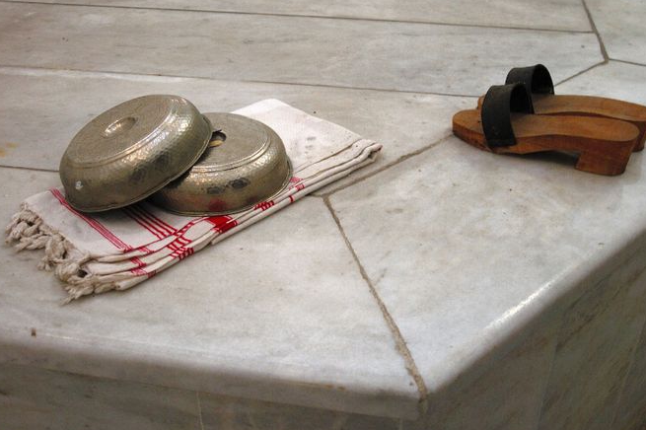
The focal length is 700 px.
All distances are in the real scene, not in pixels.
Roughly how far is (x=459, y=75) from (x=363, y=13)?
1.79 feet

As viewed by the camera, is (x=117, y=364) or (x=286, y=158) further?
(x=286, y=158)

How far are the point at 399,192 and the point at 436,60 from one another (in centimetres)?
71

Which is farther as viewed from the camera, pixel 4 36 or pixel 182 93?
pixel 4 36

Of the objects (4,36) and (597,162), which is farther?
(4,36)

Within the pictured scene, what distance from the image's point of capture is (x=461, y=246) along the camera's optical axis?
117cm

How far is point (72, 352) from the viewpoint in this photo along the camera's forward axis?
979mm

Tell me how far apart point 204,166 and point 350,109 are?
1.68 ft

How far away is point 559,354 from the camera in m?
1.21

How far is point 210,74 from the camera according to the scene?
1.81m

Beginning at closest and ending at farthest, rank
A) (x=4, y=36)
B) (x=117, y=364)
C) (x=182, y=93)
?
(x=117, y=364), (x=182, y=93), (x=4, y=36)

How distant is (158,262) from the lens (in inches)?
43.5

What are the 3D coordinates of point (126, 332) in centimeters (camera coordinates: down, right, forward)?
(17, -28, 99)

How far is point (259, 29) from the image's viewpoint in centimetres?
211

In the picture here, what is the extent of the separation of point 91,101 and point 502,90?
37.7 inches

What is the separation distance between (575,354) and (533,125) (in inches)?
17.9

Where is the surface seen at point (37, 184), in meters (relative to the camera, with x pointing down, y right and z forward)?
(-0.06, -0.55, 1.35)

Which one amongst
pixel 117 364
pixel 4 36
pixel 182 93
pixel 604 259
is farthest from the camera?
pixel 4 36

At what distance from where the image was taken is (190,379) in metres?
0.96

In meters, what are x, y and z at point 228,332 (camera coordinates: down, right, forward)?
(0.17, -0.13, 1.00)

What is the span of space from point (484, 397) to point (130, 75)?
4.03 feet

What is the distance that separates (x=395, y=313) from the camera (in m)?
1.03

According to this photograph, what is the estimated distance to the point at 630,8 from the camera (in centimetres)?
225
